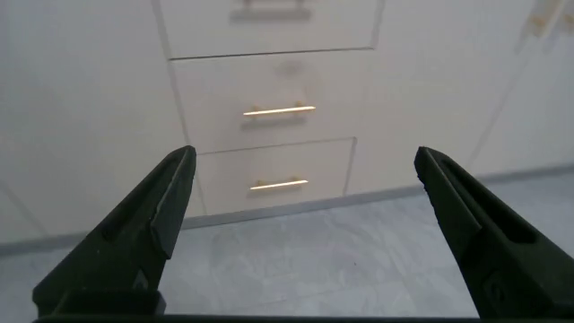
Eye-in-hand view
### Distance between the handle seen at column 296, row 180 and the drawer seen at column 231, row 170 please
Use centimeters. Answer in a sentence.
The direct distance between the handle seen at column 296, row 180 and the drawer seen at column 231, row 170 works out to 19.6 centimeters.

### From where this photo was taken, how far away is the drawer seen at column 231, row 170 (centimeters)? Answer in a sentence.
The drawer seen at column 231, row 170 has a depth from the camera of 77.4 centimeters.

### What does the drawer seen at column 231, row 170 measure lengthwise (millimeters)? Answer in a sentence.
The true length of the drawer seen at column 231, row 170, not its pixel size, is 420 millimeters.

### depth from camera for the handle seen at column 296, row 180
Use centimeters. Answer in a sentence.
The handle seen at column 296, row 180 sits 86.1 centimeters from the camera.

